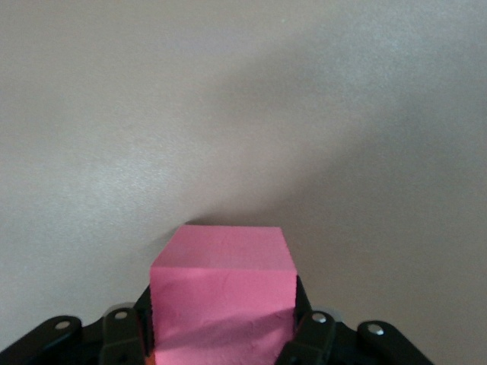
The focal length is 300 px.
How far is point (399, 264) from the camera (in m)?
0.186
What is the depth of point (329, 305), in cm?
19.0
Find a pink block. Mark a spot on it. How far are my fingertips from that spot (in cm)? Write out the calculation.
Where the fingertips would meet: pixel (227, 297), depth ≈ 16.4 cm
Pink block: pixel (224, 280), depth ≈ 12.2 cm
Ahead = object depth - fingertip depth = 12.2 - 16.4 = -4.2 cm
Right of the fingertips ≈ 0.1 cm
Down from the fingertips ≈ -2.3 cm
Straight-line distance = √(ahead² + right² + down²) = √((-4.2)² + 0.1² + (-2.3)²) = 4.8 cm
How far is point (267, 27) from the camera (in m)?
0.163
